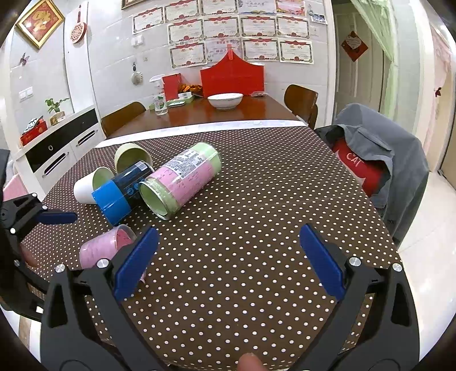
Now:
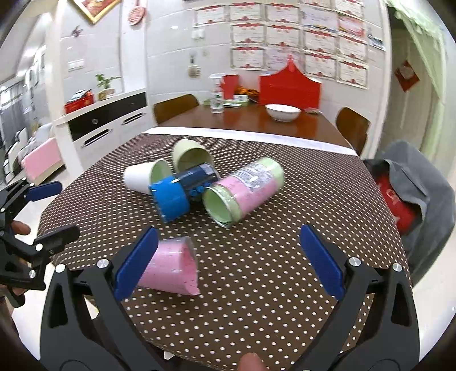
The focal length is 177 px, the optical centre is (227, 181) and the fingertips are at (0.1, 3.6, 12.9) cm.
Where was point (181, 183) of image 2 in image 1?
[118, 184]
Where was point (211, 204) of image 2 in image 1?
[149, 198]
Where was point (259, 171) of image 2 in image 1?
[189, 156]
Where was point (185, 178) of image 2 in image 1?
[122, 179]
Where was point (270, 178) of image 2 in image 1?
[202, 161]
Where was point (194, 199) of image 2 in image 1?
[134, 197]
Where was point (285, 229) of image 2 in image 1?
[229, 209]
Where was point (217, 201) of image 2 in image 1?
[151, 194]
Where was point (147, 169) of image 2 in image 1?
[91, 179]
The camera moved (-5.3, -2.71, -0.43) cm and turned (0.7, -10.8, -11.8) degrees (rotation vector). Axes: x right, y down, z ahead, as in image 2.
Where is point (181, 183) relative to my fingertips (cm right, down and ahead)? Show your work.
In image 1: (118, 184)
Lens distortion: too large to triangulate
Depth by eye ≈ 28.6 cm
Right of the camera ≈ -7.6 cm
Down from the camera ≈ 0.3 cm
From the fingertips = (right, down, depth) - fingertips = (-7.6, 0.3, 28.6) - (0.1, 3.6, 12.9) = (-7.7, -3.3, 15.7) cm
Between the fingers? no
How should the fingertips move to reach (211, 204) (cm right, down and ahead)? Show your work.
In image 1: (149, 198)
Lens distortion: too large to triangulate
Depth by eye ≈ 29.1 cm
Right of the camera = (x - centre x) · depth / focal length = (211 - 227) · 29.1 / 177 = -2.6 cm
Down from the camera = (y - centre y) · depth / focal length = (204 - 181) · 29.1 / 177 = 3.8 cm
From the fingertips = (right, down, depth) - fingertips = (-2.6, 3.8, 29.1) - (0.1, 3.6, 12.9) = (-2.7, 0.2, 16.2) cm
Between the fingers? no
